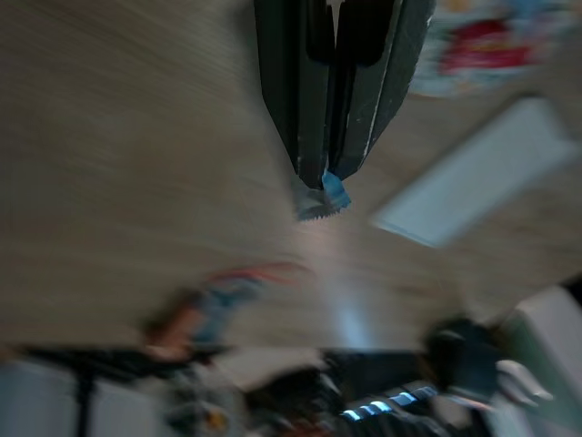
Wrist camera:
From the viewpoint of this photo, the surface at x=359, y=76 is 7.0 centimetres away.
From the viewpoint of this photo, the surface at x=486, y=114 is 29.9 centimetres away.
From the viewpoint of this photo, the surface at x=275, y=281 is 44.2 centimetres away.
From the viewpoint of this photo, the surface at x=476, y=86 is 27.1 centimetres away.
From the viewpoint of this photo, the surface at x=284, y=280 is 44.7 centimetres away.
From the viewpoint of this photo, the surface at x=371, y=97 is 7.3 centimetres away.
